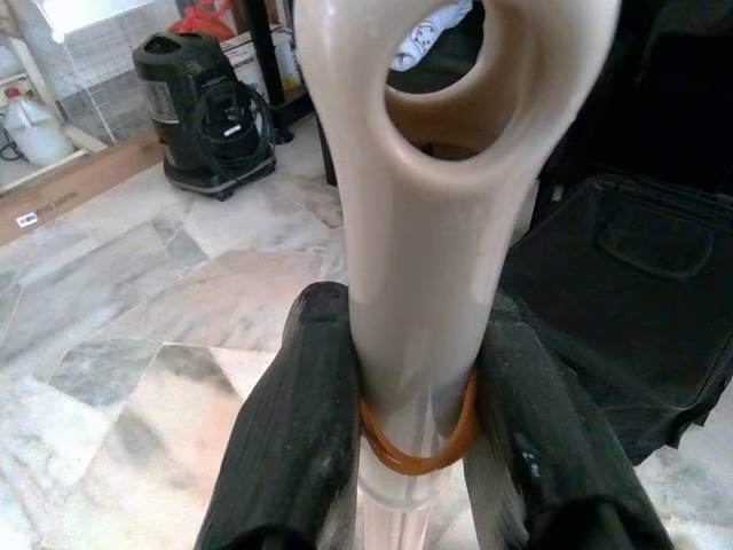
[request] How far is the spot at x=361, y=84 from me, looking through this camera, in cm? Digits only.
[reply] 7.7
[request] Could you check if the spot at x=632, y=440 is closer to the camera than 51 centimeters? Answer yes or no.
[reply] no
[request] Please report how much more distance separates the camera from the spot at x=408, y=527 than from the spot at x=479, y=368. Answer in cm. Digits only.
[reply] 4.4
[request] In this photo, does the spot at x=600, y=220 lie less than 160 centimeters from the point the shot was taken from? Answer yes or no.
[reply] yes
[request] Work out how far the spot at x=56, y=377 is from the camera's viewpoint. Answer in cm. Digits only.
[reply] 100.7
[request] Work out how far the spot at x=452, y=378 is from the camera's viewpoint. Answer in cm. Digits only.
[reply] 7.1
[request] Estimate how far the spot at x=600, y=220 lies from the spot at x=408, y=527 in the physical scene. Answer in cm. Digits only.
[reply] 89.0
